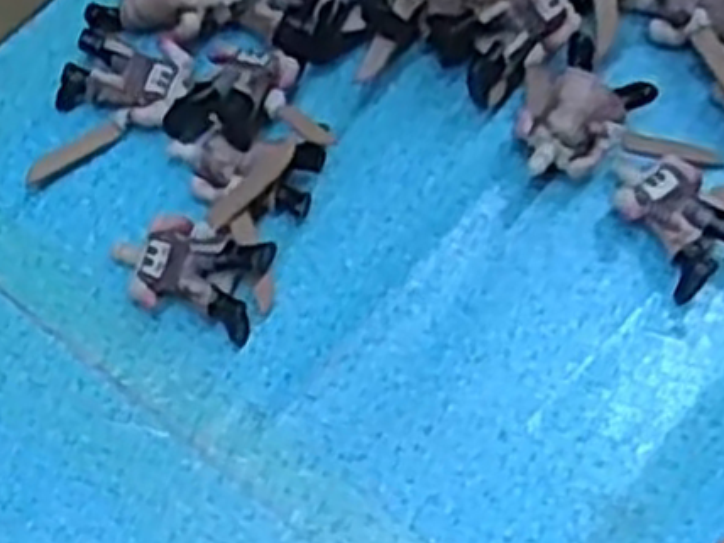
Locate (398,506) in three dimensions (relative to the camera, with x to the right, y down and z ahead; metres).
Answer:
(0.012, 0.082, 0.403)

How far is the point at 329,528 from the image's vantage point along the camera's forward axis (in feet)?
1.302

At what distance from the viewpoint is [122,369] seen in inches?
16.54

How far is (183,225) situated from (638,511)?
0.627 ft

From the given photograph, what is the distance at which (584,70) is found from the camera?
46.8 cm

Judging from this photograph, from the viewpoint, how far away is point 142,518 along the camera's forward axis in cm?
39.4

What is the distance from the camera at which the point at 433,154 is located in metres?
0.474

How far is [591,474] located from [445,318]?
77 mm

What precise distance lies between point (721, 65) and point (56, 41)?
0.267 m

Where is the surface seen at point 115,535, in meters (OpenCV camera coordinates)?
(-0.086, 0.092, 0.390)

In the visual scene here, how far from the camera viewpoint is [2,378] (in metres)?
0.417

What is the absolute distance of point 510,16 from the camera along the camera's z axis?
470mm

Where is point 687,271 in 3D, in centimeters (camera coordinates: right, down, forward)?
(11.6, 0.2, 44.4)

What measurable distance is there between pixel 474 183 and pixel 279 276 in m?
0.086

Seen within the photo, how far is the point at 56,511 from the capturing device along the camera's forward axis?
15.45 inches

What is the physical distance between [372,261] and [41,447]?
0.469 feet

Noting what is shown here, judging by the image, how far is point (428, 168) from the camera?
471 millimetres
